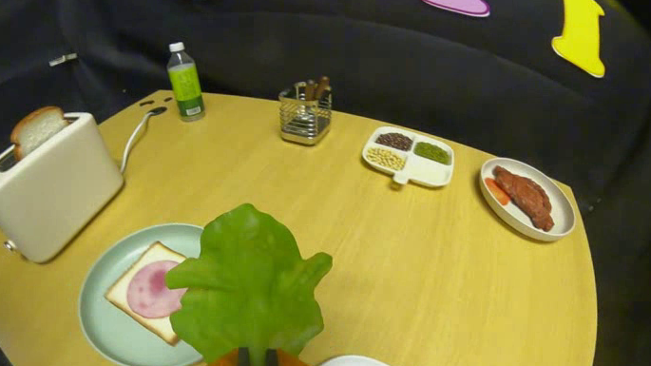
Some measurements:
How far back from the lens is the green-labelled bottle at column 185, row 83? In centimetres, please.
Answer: 59.6 cm.
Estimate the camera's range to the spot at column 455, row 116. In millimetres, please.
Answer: 645 mm.
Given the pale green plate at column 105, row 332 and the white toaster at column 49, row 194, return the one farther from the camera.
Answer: The white toaster.
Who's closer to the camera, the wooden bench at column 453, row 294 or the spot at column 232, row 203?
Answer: The wooden bench at column 453, row 294.
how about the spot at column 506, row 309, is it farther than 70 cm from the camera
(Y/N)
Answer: N.
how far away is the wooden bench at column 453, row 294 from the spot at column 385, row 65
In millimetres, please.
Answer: 531 mm.
